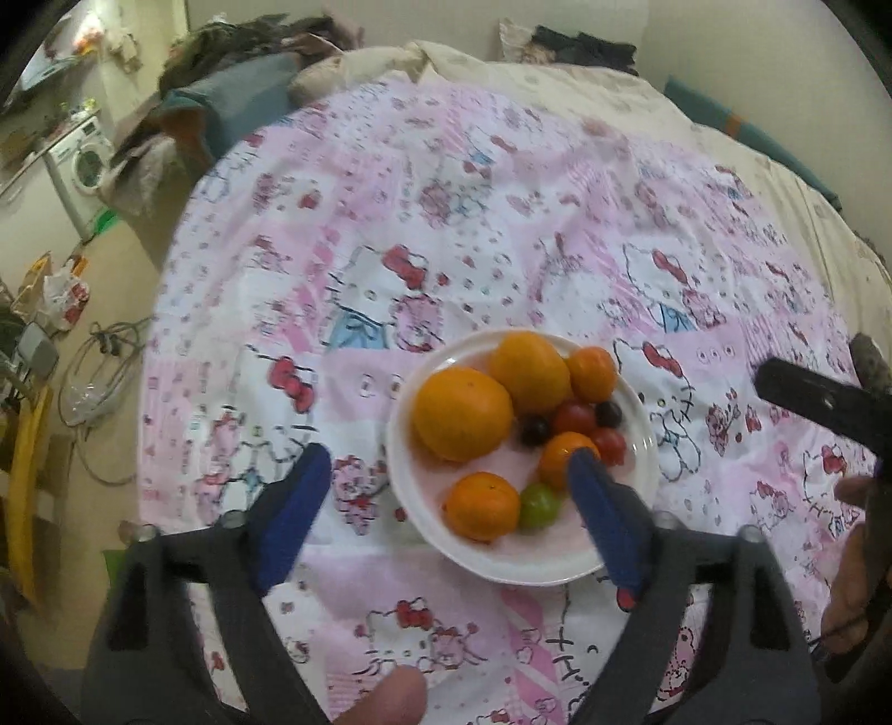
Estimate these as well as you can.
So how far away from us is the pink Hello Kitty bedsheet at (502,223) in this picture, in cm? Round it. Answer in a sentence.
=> From the viewpoint of this photo, the pink Hello Kitty bedsheet at (502,223) is 36 cm away.
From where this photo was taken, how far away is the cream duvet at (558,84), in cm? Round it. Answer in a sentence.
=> Measured from the camera, the cream duvet at (558,84) is 83 cm away.
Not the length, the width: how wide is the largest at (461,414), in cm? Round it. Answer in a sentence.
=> A grasp on the largest at (461,414) requires a jaw opening of about 6 cm.
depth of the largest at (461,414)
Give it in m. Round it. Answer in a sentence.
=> In camera coordinates, the largest at (461,414) has a depth of 0.20 m.
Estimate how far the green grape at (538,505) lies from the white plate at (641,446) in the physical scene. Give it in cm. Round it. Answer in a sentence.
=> The white plate at (641,446) and the green grape at (538,505) sit about 10 cm from each other.
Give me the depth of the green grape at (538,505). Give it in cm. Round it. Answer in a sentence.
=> The distance from the camera to the green grape at (538,505) is 20 cm.
